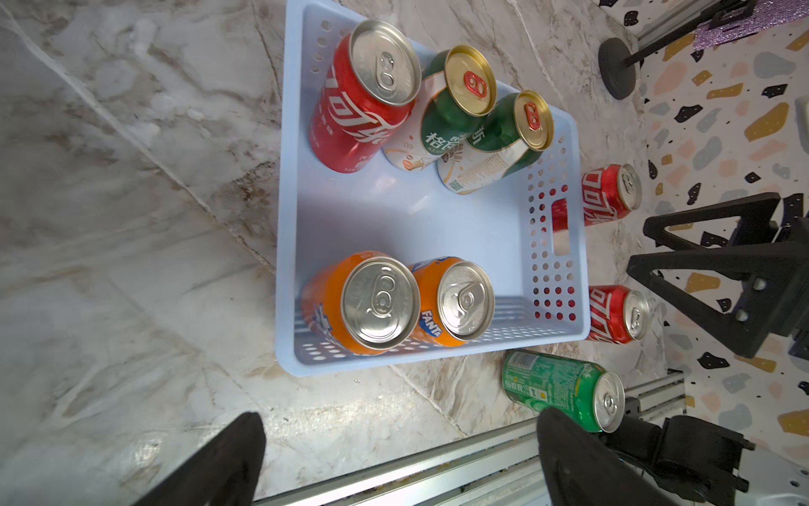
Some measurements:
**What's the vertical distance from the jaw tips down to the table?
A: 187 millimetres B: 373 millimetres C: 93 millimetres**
A

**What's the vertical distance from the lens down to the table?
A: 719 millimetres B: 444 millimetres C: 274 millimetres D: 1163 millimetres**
C

